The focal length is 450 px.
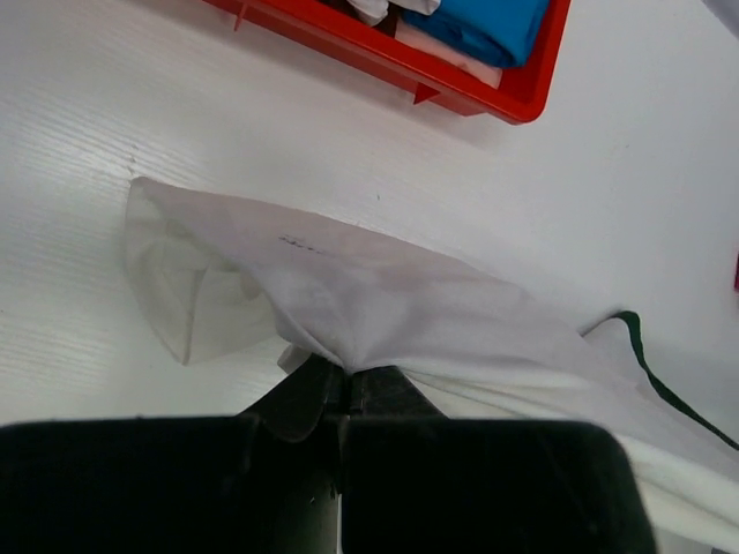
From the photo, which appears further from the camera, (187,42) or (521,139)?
(521,139)

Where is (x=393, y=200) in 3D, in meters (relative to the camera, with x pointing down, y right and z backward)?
(-0.070, 0.017, -0.382)

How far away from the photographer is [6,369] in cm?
28.5

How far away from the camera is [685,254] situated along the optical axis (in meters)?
0.56

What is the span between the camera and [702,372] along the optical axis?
0.61 meters

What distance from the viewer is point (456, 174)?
0.40 meters

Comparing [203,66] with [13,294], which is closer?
[13,294]

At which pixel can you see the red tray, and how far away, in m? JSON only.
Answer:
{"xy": [461, 92], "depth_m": 0.309}

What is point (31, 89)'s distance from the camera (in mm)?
272

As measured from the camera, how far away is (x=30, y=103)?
272 millimetres

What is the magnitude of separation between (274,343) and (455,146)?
0.757 feet

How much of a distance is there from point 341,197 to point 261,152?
0.229 feet

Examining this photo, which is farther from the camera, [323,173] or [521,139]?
[521,139]

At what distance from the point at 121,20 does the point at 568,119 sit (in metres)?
0.39

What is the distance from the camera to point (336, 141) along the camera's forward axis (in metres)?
0.35

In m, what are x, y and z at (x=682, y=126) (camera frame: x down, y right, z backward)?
(-0.184, 0.364, -0.524)

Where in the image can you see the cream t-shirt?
(380,287)

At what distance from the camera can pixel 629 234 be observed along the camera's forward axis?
0.51m

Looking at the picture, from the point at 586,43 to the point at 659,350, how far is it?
1.223ft
